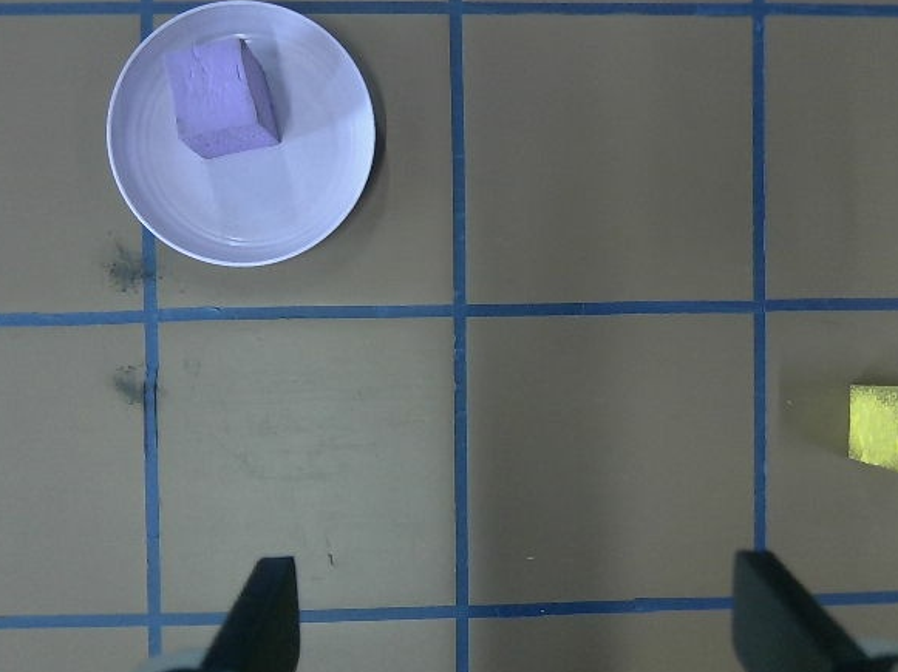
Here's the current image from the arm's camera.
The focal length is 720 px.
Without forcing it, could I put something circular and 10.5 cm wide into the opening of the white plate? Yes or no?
Yes.
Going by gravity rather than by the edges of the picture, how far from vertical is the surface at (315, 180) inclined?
85 deg.
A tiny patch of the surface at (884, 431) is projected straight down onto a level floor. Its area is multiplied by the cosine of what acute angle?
90 deg.
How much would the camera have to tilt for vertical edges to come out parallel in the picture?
87 deg.
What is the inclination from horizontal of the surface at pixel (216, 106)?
1 deg.
